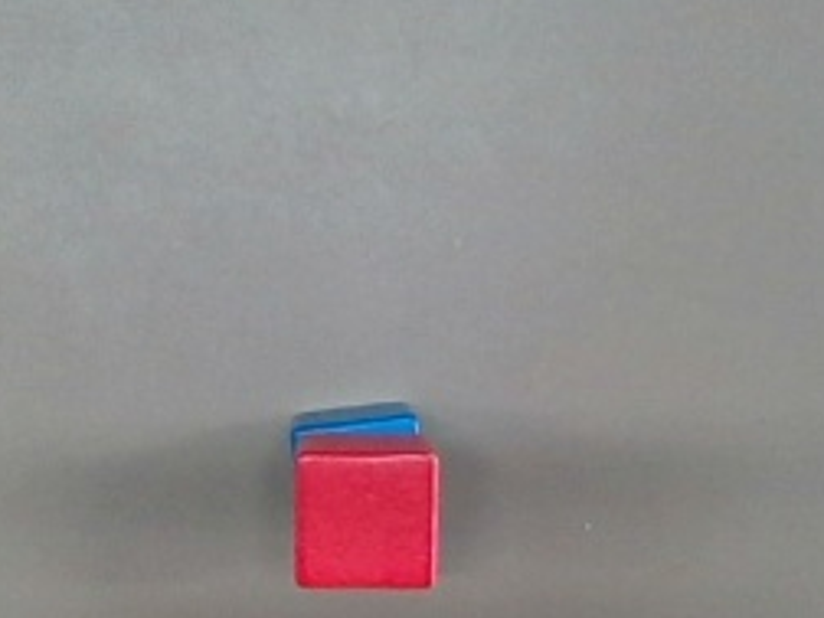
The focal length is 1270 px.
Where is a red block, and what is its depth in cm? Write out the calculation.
Position in the image: (367, 515)
Opposite edges: (367, 439), (367, 590)
Apparent span = 590 - 439 = 151 px
Physical span ≈ 5.3 cm
Depth = focal length · physical span / apparent span = 1270 · 5.3 / 151 = 44.6 cm
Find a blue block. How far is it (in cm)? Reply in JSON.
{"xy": [358, 420], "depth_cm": 49.4}
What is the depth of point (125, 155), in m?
0.518
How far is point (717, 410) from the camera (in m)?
0.532
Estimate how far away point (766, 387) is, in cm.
53.0
